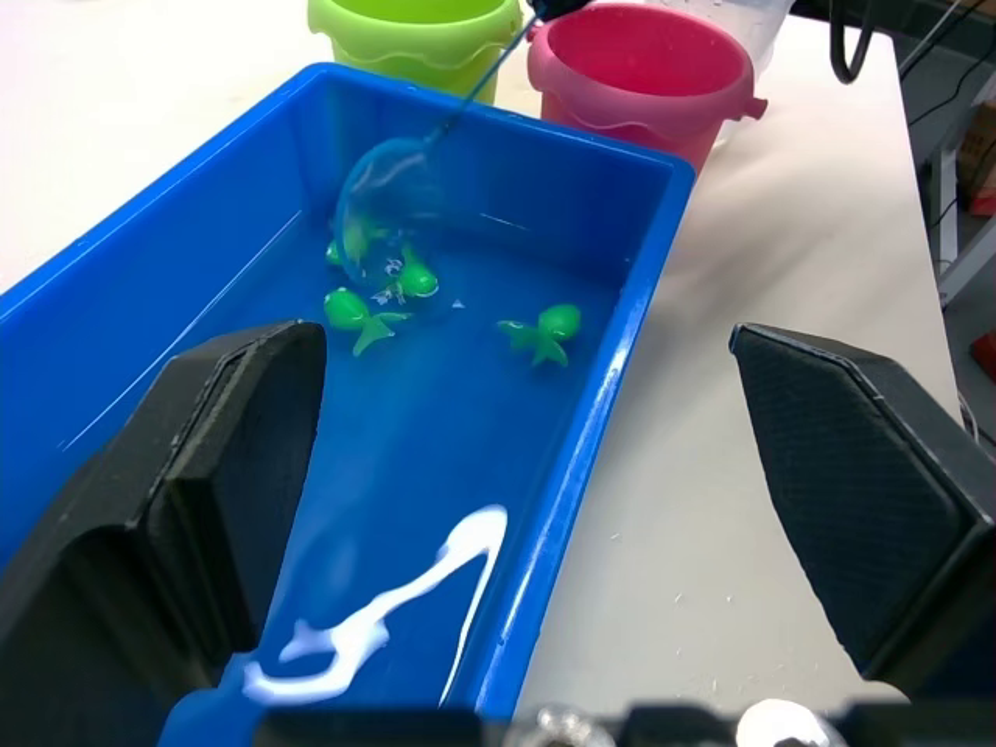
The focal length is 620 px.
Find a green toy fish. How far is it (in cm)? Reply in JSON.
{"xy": [557, 326], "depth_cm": 25.2}
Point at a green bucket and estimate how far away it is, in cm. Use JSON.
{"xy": [441, 45], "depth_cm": 28.5}
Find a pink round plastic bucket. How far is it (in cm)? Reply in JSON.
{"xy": [648, 77], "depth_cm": 33.5}
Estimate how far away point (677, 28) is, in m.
0.318
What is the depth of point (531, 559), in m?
0.129
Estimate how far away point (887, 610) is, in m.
0.064
